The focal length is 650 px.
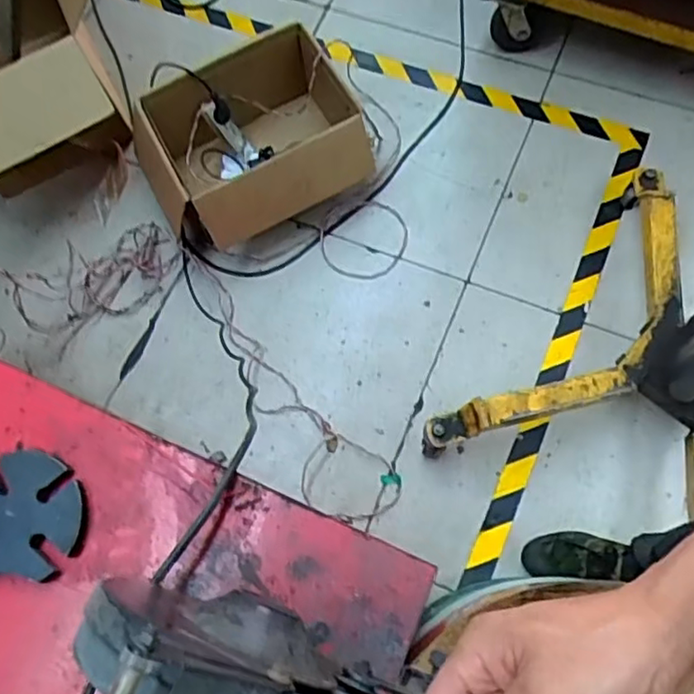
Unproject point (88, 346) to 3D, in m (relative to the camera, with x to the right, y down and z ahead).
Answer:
(-0.549, -0.001, 1.389)

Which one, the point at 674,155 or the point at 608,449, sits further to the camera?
the point at 674,155

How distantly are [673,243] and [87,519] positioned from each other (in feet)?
3.71

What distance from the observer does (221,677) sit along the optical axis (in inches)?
9.71

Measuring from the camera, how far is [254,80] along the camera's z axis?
140.6cm

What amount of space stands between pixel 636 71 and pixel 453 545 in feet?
3.61

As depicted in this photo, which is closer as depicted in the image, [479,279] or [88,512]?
[88,512]

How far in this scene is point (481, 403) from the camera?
3.823 feet

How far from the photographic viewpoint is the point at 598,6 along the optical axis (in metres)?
1.33

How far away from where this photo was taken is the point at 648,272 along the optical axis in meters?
1.22

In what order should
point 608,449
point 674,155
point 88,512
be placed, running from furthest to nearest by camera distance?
point 674,155
point 608,449
point 88,512

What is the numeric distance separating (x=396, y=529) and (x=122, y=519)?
799 millimetres

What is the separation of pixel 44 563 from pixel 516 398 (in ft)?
2.83

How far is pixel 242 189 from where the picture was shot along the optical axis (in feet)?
4.19

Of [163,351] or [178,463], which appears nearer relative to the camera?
[178,463]

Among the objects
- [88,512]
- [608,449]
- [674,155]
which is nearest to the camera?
[88,512]

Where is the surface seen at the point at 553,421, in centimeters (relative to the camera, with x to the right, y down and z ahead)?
(40.2, 14.5, 127.1)

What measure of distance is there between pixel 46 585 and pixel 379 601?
0.791 feet

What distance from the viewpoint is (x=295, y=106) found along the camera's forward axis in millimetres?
1454

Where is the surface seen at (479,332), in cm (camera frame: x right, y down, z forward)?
(27.6, -3.0, 135.8)

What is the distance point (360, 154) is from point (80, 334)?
70.7 cm

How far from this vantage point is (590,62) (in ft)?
4.71

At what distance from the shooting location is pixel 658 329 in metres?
1.19
